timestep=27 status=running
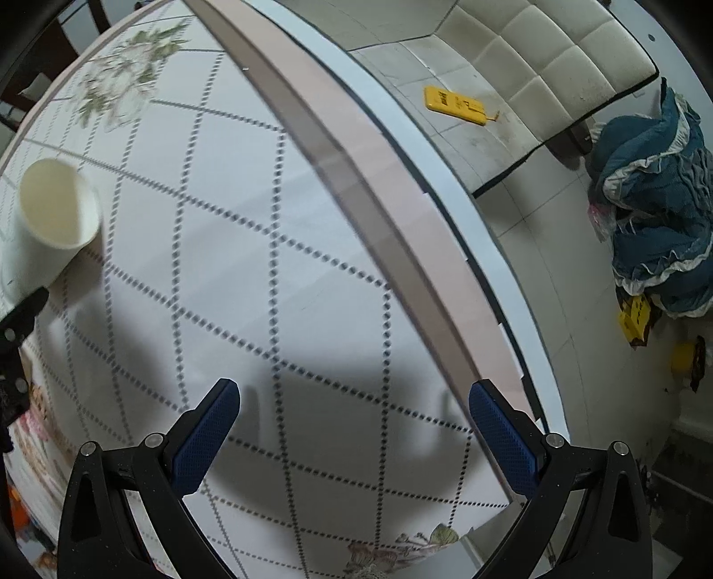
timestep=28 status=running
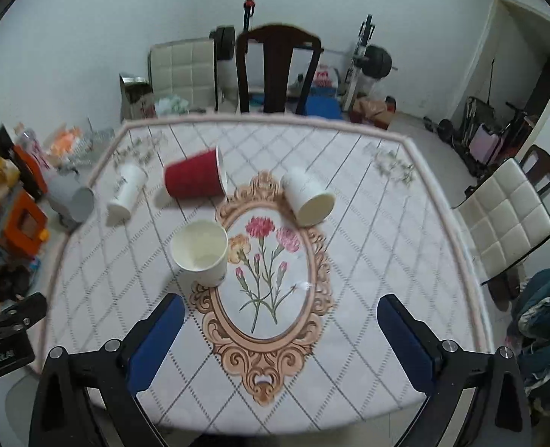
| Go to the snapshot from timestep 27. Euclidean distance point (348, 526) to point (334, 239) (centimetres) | 18.6 |
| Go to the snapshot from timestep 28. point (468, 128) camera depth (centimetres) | 193.3 |
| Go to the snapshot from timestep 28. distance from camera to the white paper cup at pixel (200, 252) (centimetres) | 30.0 |
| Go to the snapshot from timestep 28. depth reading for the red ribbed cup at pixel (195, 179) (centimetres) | 37.4 |
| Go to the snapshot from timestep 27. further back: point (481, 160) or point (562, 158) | point (562, 158) |
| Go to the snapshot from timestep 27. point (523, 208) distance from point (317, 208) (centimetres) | 112.3 |
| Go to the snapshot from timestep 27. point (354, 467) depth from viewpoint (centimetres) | 14.2 |
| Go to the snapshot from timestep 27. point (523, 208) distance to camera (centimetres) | 93.0 |
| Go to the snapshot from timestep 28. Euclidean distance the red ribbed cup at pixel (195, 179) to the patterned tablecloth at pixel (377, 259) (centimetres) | 34.3 |
